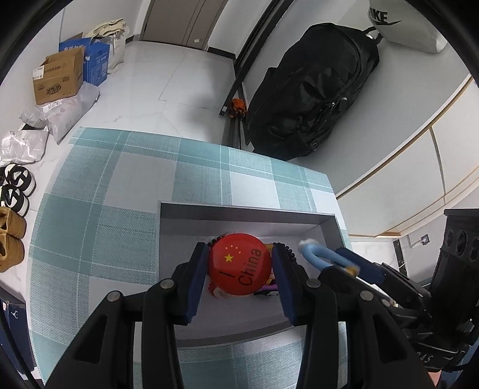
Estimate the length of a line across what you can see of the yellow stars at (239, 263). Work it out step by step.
Physical size ≈ 4.2 cm
Opposite edges: (239, 232), (239, 296)
Size in the image = 296 - 232 = 64 px
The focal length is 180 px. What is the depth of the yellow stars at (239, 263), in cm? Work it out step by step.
Depth = focal length × physical size / size in the image = 180 × 4.2 / 64 = 11.8 cm
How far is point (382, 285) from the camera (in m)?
0.122
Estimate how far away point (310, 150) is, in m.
0.414
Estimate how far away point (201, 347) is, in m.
0.081
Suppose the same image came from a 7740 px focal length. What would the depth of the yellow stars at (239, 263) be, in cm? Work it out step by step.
Depth = focal length × physical size / size in the image = 7740 × 4.2 / 64 = 507.9 cm
